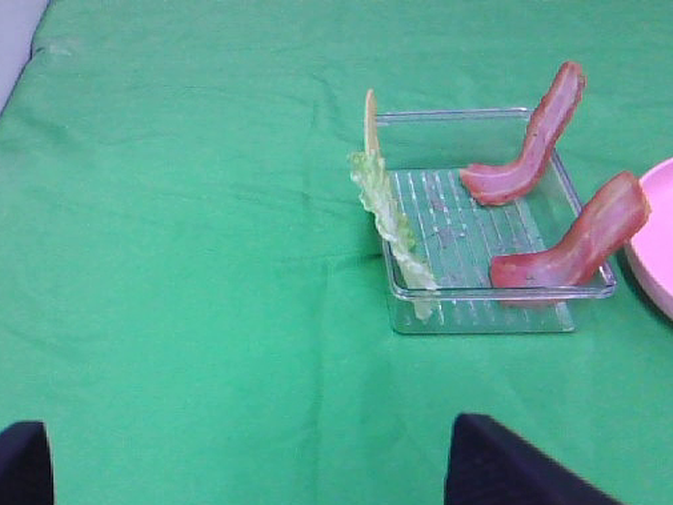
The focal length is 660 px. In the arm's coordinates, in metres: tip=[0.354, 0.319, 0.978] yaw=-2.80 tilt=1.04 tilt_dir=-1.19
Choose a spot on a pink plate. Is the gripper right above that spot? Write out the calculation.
Pink plate: at (651, 252)
Going straight down, the gripper lands: below the image
Gap right in the image ≈ 0.270 m
Gap up in the image ≈ 0.256 m
Image right, in the arm's axes = (cos(yaw), sin(yaw)) = (cos(-2.80), sin(-2.80)) = (-0.942, -0.335)
Image up, in the arm's axes = (-sin(yaw), cos(yaw)) = (0.335, -0.942)
Move = gap right · image right + gap up · image up = 0.270 · (-0.942, -0.335) + 0.256 · (0.335, -0.942) = (-0.169, -0.332) m
Target = tip + move = (0.354, 0.319) + (-0.169, -0.332) = (0.185, -0.013) m
Distance to move = √((-0.169)² + (-0.332)²) = 0.373 m
Lined up (within 0.02 m)? 0.373 ≥ 0.02, so no
